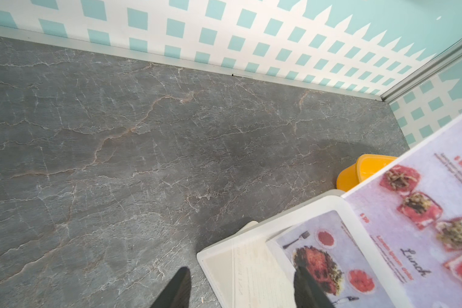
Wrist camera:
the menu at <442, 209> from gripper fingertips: 118 millimeters
